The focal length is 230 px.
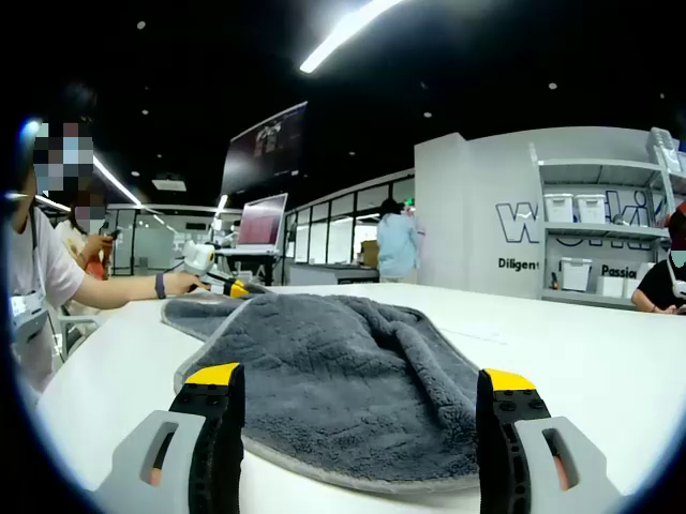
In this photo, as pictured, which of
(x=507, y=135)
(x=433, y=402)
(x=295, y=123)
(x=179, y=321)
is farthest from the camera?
(x=507, y=135)

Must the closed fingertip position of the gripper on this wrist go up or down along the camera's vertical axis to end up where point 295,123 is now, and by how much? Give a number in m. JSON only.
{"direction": "up", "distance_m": 0.650}

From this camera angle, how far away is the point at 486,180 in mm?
2286

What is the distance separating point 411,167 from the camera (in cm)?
358.5

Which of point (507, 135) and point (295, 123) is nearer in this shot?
point (295, 123)

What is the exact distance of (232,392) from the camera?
0.076 metres

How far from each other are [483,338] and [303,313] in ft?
0.894

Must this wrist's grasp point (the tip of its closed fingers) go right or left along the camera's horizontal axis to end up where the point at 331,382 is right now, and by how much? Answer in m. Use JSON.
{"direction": "left", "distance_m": 0.032}

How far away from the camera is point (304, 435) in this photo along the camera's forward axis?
10.9 cm

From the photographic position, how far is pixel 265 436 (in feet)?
0.338

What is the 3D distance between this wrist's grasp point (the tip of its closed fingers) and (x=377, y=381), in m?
0.073

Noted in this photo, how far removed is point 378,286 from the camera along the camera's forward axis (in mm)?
1006

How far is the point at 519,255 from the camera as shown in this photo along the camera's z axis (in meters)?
2.028

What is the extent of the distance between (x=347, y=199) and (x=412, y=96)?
3157mm

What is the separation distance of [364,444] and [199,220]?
6623mm

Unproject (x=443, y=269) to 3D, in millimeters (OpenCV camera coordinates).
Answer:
(1036, 9, 2589)

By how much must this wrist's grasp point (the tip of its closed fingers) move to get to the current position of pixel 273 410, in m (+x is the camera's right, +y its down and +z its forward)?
(-0.069, 0.044, 0.001)

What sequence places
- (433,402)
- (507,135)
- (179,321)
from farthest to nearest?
(507,135)
(179,321)
(433,402)

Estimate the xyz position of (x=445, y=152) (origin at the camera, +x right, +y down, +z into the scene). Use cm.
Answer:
(114.9, -150.2, 251.5)

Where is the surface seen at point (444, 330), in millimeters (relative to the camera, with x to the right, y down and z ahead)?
(150, 106, 360)

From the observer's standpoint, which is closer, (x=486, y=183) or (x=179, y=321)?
(x=179, y=321)

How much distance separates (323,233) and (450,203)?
3554 mm

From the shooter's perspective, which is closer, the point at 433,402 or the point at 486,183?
the point at 433,402

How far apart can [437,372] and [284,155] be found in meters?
0.902

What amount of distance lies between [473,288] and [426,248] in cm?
76.8

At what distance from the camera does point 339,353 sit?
0.199 meters

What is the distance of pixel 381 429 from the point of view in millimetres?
118
